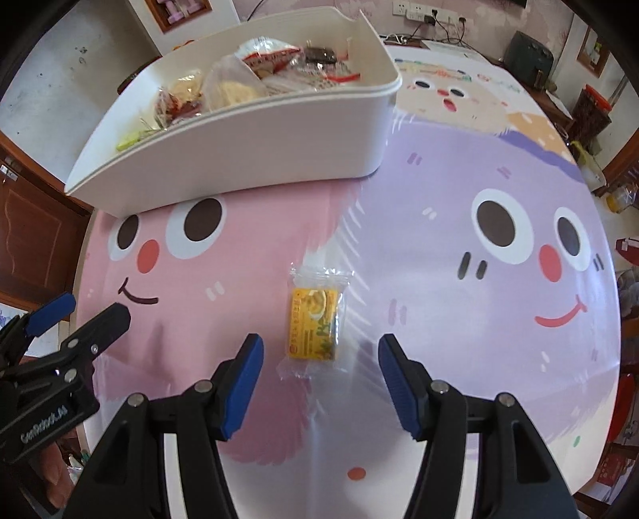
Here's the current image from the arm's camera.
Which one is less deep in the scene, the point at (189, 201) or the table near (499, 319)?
the table near (499, 319)
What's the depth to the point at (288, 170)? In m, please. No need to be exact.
0.16 m
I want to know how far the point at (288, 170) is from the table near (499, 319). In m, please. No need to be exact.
0.18 m
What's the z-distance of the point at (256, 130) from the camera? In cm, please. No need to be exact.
12 cm
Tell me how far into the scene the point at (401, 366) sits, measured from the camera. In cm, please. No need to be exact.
9 cm
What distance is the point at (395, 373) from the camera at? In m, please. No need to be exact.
0.09 m
